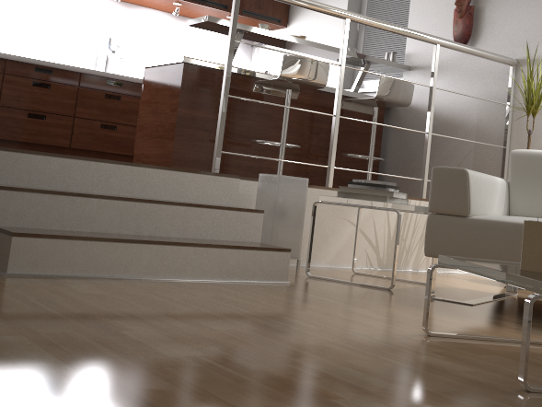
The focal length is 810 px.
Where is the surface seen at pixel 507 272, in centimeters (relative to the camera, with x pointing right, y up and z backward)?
(61, -18, -208)

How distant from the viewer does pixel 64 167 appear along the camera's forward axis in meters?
3.53

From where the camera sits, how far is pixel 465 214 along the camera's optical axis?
338 cm

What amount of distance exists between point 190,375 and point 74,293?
1.08m

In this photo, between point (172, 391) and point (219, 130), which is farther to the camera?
point (219, 130)

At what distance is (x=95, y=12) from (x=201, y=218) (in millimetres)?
4503

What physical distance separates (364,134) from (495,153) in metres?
1.18

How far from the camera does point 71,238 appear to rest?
3.06m

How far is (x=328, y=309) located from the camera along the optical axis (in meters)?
2.90

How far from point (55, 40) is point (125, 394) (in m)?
6.32

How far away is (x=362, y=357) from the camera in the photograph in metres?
2.09

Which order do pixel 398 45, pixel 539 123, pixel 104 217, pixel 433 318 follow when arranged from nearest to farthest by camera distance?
1. pixel 433 318
2. pixel 104 217
3. pixel 539 123
4. pixel 398 45

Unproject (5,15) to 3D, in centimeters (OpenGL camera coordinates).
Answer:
(-232, 165, -708)

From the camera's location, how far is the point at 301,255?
4.57 m

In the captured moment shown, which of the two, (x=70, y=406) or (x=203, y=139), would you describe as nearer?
(x=70, y=406)

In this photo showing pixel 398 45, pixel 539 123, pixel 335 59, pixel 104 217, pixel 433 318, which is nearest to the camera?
pixel 433 318

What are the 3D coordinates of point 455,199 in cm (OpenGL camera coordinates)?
(78, 2, -340)

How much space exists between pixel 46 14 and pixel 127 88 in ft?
3.48

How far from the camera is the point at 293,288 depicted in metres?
3.44

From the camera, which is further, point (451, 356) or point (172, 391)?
point (451, 356)

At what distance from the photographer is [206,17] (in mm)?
5381

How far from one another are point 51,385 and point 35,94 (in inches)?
215

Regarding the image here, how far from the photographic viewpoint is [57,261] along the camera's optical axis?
3038 millimetres
